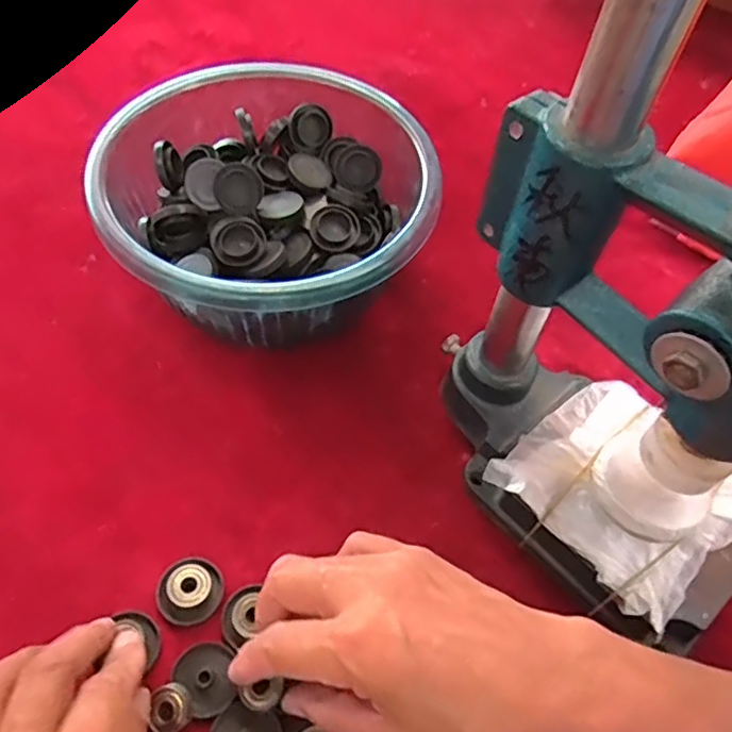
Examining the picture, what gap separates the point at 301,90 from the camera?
456 millimetres

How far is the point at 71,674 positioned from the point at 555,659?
198 millimetres

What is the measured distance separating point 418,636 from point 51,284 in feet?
1.160

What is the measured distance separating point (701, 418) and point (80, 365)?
358 millimetres

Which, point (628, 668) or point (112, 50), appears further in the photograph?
point (112, 50)

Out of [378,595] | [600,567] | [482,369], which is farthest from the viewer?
[482,369]

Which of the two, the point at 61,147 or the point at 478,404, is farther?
the point at 61,147

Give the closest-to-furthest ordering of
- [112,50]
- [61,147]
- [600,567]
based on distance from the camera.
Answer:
[600,567], [61,147], [112,50]

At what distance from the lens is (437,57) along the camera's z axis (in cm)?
63.4

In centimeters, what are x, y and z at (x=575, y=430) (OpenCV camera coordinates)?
(12.0, 3.7, 37.2)

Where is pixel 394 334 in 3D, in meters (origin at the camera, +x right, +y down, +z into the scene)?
(0.019, -0.021, 0.437)

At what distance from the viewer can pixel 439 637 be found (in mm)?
255

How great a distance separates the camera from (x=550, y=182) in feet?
0.838

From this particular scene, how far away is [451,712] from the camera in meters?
0.249

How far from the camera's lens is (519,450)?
359mm

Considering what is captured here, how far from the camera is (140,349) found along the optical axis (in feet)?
1.386

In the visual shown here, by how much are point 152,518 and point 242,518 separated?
0.165 feet

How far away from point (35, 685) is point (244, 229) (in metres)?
0.276

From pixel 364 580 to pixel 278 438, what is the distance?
0.141 meters

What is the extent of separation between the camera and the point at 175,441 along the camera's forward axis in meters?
0.392

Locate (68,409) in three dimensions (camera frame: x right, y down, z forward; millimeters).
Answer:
(-185, 27, 401)

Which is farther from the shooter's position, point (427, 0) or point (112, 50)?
point (427, 0)

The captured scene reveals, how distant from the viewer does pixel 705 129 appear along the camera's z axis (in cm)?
44.1
